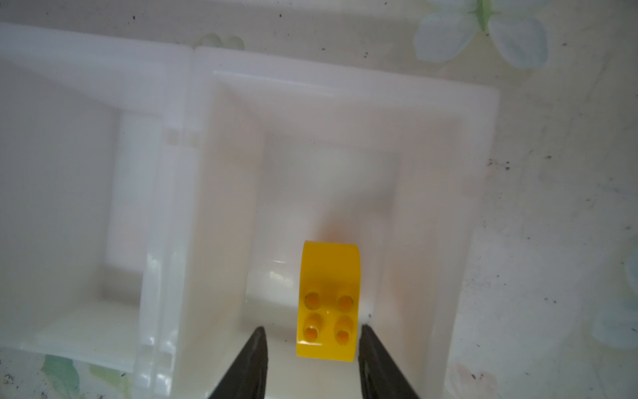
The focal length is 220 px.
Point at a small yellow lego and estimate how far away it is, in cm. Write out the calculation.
Pixel: (328, 300)
Endpoints: (299, 299), (358, 303)
Size in the image = sqrt((358 - 299)**2 + (303 - 299)**2) = 59 px
Physical size ~ 3.1 cm
Distance from the camera = focal length * physical size / size in the image = 220 * 3.1 / 59 = 11.6 cm
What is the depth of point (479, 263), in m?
0.159
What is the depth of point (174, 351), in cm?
9.6
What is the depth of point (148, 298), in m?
0.097
